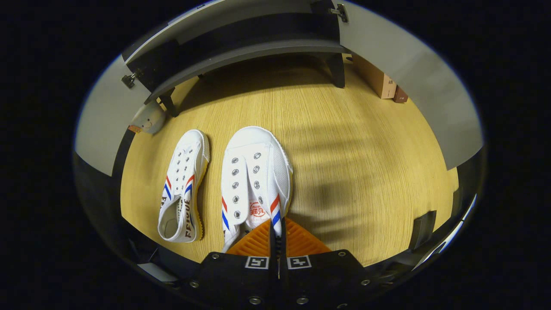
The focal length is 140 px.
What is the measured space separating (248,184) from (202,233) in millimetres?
126

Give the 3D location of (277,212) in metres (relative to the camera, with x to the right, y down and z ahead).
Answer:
(0.000, 0.058, 0.119)

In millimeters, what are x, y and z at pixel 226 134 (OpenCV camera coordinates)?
(-90, -48, 231)

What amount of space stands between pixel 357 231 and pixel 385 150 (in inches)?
5.71

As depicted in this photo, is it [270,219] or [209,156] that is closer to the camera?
[270,219]

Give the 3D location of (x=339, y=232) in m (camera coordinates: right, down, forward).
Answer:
(0.081, 0.107, 0.138)

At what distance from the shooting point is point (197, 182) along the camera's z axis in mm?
179

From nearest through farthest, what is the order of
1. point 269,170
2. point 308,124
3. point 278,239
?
1. point 278,239
2. point 269,170
3. point 308,124

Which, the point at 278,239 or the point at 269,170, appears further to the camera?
the point at 269,170

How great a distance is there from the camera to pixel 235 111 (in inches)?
10.00

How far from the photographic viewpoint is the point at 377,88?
0.206 metres

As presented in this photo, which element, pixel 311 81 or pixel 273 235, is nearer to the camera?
pixel 273 235

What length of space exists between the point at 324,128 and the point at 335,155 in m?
0.055

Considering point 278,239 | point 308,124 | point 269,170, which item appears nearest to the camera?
point 278,239

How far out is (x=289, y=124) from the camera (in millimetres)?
217

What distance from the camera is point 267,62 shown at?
34.4 cm

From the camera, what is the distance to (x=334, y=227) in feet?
0.466

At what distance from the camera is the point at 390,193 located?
0.466 ft

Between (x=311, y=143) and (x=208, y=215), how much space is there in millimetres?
200

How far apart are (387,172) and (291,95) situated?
0.234 meters

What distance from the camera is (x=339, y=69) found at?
0.200 m

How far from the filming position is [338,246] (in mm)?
128

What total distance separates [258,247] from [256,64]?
50.2cm
